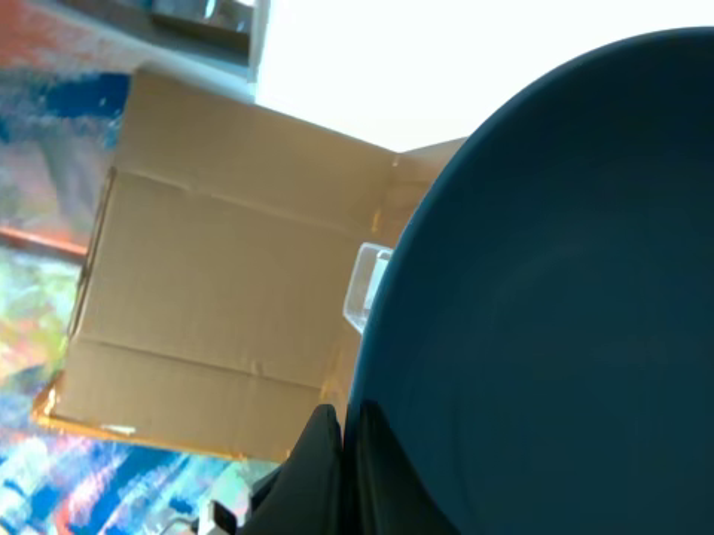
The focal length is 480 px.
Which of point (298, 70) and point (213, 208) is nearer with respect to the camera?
point (298, 70)

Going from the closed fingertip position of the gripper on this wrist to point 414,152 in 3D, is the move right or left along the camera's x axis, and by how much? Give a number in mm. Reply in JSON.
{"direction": "right", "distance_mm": 122}

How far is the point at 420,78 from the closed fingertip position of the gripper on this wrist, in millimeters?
572

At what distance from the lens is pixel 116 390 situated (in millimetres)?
1062

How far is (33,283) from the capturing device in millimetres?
1002

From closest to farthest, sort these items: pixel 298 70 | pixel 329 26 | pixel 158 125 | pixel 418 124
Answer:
pixel 329 26 → pixel 298 70 → pixel 418 124 → pixel 158 125

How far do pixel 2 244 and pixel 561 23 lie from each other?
43.21 inches

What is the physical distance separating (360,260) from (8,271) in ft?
2.510

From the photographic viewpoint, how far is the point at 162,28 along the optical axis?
89.8 centimetres

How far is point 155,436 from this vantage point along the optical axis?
3.615 ft

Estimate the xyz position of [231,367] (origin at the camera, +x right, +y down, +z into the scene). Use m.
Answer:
(-0.294, 0.234, 1.118)

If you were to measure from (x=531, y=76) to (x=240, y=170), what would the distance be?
709mm

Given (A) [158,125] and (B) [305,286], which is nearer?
(A) [158,125]

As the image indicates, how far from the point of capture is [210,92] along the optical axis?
39.46 inches

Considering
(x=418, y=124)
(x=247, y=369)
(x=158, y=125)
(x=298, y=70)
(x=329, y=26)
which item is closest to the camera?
(x=329, y=26)

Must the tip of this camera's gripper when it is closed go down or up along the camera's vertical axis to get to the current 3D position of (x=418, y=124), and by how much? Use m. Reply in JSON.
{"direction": "up", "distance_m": 0.274}

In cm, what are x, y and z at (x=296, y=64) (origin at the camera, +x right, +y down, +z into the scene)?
(-8.8, -29.4, 69.4)

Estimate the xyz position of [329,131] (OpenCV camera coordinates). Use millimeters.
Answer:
(-62, -304, 1077)

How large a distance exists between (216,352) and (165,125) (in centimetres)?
51.3

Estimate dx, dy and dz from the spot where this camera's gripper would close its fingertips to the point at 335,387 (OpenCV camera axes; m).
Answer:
(-0.047, 0.240, 1.014)

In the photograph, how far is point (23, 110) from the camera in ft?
3.100

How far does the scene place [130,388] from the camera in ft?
3.506

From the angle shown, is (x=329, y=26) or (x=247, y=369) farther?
(x=247, y=369)

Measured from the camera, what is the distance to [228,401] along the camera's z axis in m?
1.131

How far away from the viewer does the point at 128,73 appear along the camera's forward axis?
0.978 m

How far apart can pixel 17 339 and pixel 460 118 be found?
1.012 metres

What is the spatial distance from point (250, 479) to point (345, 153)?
0.828 metres
